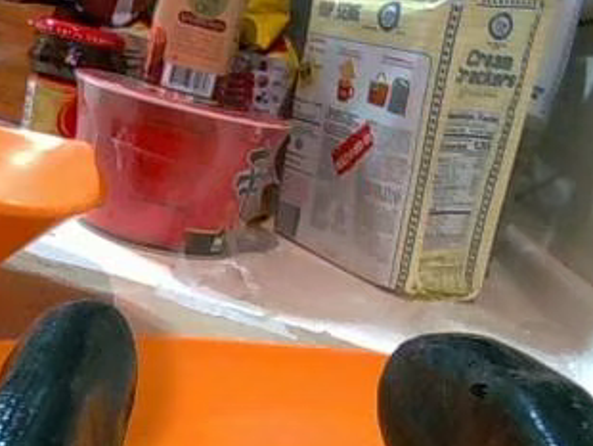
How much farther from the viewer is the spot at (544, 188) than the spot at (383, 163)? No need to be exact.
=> 15 centimeters farther.
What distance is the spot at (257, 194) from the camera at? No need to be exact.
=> That's 47 centimeters.
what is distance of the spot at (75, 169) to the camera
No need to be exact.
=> Approximately 31 centimeters.
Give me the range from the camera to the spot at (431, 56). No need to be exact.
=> Approximately 45 centimeters.
